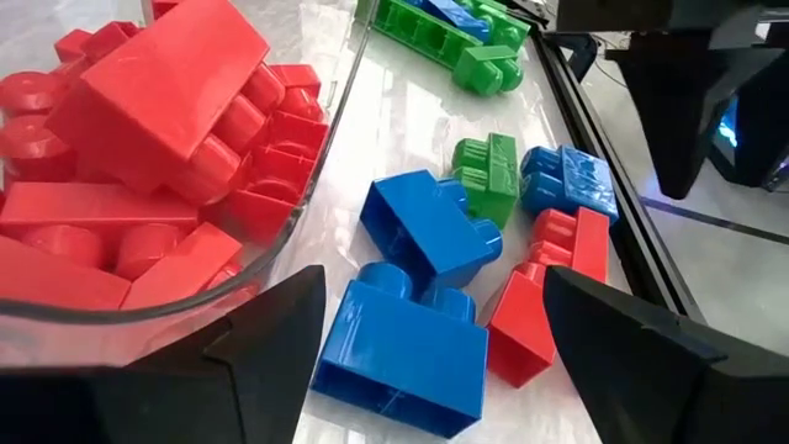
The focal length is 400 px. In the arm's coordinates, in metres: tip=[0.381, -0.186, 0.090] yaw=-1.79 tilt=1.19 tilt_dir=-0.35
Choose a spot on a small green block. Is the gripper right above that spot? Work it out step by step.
Small green block: pixel (486, 173)
Spot straight below the gripper: (357, 402)
Gap right in the picture: about 0.067 m
Gap up in the picture: about 0.141 m
Picture right, in the arm's axes = (cos(yaw), sin(yaw)) = (cos(-1.79), sin(-1.79)) = (-0.217, -0.976)
Picture up, in the arm's axes = (-sin(yaw), cos(yaw)) = (0.976, -0.217)
Move = gap right * picture right + gap up * picture up = 0.067 * (-0.217, -0.976) + 0.141 * (0.976, -0.217) = (0.123, -0.096) m
Target = tip + move = (0.381, -0.186) + (0.123, -0.096) = (0.504, -0.282) m
Distance to move = sqrt(0.123^2 + (-0.096)^2) = 0.156 m
Lined up (within 0.02 m)? 0.156 >= 0.02, so no
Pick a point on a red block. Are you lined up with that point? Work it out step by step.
Red block: pixel (522, 326)
Spot straight below the gripper: (357, 402)
Gap right in the picture: about 0.070 m
Gap up in the picture: about 0.034 m
Picture right, in the arm's axes = (cos(yaw), sin(yaw)) = (cos(-1.79), sin(-1.79)) = (-0.217, -0.976)
Picture up, in the arm's axes = (-sin(yaw), cos(yaw)) = (0.976, -0.217)
Move = gap right * picture right + gap up * picture up = 0.070 * (-0.217, -0.976) + 0.034 * (0.976, -0.217) = (0.018, -0.076) m
Target = tip + move = (0.381, -0.186) + (0.018, -0.076) = (0.399, -0.262) m
Distance to move = sqrt(0.018^2 + (-0.076)^2) = 0.078 m
Lined up (within 0.02 m)? 0.078 >= 0.02, so no
